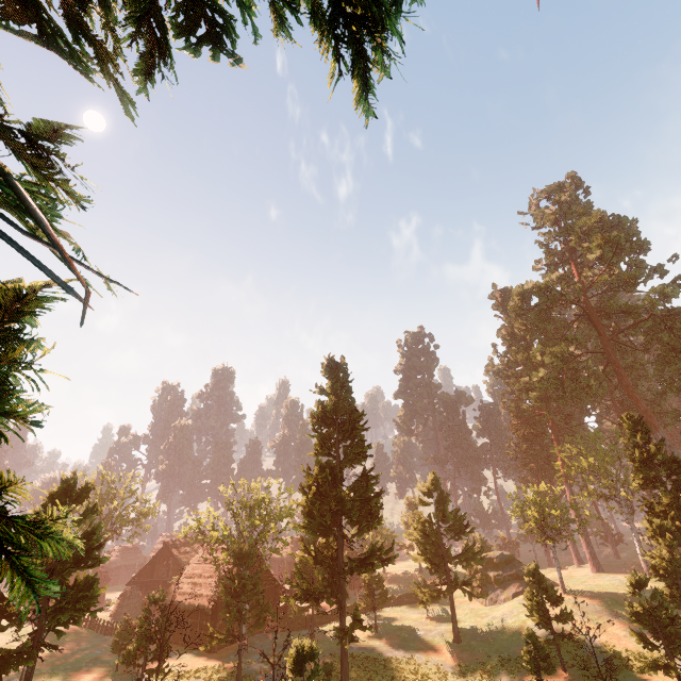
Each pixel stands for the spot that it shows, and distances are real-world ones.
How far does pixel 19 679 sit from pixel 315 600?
23.9 metres

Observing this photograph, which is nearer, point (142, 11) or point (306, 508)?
point (142, 11)

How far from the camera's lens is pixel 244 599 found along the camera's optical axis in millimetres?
25828

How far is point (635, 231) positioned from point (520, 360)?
21182mm

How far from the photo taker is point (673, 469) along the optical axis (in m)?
26.0

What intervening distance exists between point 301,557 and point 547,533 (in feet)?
90.6

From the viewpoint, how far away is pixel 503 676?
24688 mm

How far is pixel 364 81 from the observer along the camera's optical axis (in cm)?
375

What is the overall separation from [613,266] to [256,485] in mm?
52131

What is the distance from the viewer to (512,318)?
55844 mm

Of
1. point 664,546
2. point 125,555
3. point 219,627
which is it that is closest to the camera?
point 664,546

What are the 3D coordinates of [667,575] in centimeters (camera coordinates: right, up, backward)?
(2192, -1572, -2281)

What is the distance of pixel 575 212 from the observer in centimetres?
5006

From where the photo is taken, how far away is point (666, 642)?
65.8 ft

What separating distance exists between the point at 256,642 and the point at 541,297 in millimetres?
51462

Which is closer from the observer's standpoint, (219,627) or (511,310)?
(219,627)

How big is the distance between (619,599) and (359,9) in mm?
46811

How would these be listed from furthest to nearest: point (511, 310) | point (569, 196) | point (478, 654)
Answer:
1. point (569, 196)
2. point (511, 310)
3. point (478, 654)

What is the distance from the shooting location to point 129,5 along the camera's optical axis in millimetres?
4270

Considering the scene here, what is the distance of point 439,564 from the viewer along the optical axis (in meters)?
32.4

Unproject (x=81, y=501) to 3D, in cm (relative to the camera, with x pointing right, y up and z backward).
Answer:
(-1516, -943, -1992)

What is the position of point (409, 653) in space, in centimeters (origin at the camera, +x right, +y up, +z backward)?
(584, -2667, -2898)

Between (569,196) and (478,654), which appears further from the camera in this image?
(569,196)
